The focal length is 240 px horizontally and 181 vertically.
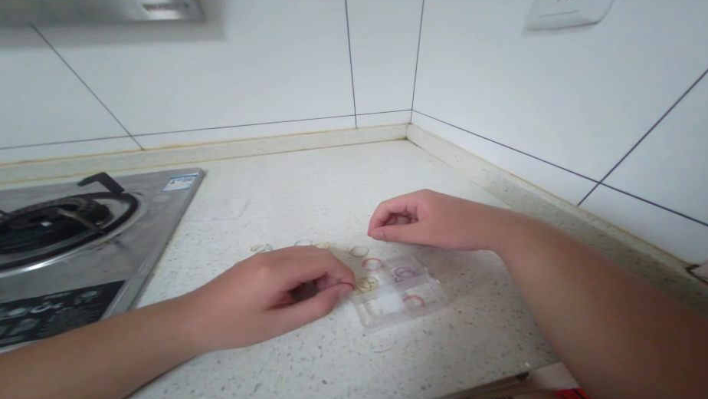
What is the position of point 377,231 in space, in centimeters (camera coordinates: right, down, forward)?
(2.3, 4.3, 23.1)

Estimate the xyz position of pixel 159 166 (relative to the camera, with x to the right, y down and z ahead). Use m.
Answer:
(-0.412, -0.088, 0.540)

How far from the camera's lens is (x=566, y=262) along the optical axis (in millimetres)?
151

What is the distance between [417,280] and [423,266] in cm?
2.2

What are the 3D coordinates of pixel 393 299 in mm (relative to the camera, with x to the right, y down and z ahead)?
(36, 120, 203)

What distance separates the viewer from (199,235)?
315 mm

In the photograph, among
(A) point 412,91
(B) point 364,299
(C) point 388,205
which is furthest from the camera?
(A) point 412,91

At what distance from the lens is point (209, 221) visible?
34.4 cm

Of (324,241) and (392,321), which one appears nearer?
(392,321)

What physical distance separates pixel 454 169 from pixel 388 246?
253 mm

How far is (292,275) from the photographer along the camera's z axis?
0.534ft

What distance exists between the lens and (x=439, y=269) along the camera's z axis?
0.231m

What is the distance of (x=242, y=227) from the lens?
325 mm

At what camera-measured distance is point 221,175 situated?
486 millimetres

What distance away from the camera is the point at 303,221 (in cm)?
32.6

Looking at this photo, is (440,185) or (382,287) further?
(440,185)

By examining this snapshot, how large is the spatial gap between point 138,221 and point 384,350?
0.381 metres

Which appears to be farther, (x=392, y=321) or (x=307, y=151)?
(x=307, y=151)

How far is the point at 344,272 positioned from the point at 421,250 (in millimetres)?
111

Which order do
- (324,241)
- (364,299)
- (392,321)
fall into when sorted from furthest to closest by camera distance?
1. (324,241)
2. (364,299)
3. (392,321)

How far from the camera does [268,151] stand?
22.17 inches

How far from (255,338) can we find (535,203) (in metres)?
0.341

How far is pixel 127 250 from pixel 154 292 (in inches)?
3.95
